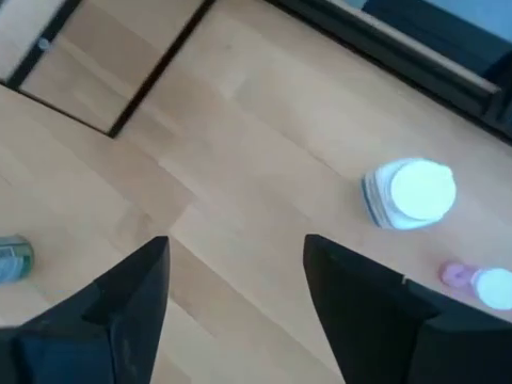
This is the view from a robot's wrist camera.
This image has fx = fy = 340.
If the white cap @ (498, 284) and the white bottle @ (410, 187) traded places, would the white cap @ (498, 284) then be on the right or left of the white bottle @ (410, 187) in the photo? left
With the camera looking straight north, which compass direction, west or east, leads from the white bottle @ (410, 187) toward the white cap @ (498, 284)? east
